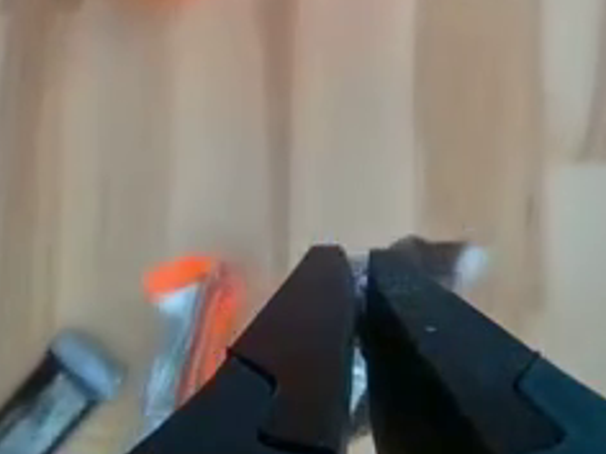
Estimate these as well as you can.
Give me the depth of the spot at x=101, y=378.
29.9 centimetres.
Give me the depth of the spot at x=157, y=339.
30.4 centimetres.
Give me the depth of the spot at x=507, y=121.
28.1 centimetres.
Give me the depth of the spot at x=93, y=250.
31.6 centimetres.
Give me the depth of the spot at x=232, y=229.
30.2 centimetres.
